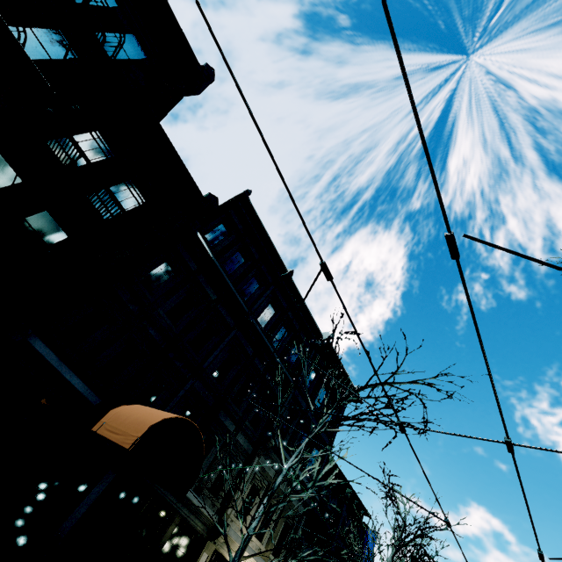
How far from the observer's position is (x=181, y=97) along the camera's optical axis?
13109 millimetres

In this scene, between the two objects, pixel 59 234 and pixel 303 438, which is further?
pixel 303 438

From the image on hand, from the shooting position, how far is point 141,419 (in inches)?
262

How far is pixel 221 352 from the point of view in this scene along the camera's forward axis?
1282 centimetres

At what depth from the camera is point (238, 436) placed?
1264 centimetres

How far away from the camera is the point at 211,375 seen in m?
12.1

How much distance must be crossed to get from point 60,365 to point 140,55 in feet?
40.1

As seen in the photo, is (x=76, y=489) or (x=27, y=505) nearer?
(x=27, y=505)

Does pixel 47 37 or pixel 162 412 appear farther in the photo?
pixel 47 37

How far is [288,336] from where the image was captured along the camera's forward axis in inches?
650

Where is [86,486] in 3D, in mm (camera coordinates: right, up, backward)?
(-5738, -6074, -8289)

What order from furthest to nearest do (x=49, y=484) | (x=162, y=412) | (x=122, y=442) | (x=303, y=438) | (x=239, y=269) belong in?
(x=303, y=438) > (x=239, y=269) > (x=49, y=484) > (x=162, y=412) > (x=122, y=442)

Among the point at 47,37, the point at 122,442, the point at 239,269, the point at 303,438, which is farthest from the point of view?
the point at 303,438

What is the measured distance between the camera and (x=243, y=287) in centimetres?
1448

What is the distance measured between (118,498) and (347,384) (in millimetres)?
14108

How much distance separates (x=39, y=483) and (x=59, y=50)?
13.2 metres

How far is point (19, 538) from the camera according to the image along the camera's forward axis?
7145 mm

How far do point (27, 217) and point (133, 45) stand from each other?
8528mm

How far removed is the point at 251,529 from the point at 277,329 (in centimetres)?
897

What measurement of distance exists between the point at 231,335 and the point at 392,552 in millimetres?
12798

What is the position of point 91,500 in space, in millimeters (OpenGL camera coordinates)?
(-5619, -6506, -8344)

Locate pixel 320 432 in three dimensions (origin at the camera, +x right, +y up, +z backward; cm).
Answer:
(129, -501, -929)

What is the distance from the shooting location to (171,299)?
448 inches
